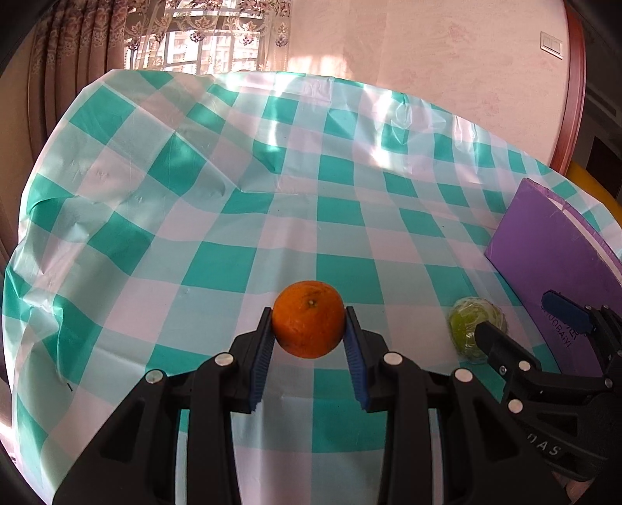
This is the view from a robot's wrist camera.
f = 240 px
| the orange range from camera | 10 centimetres |
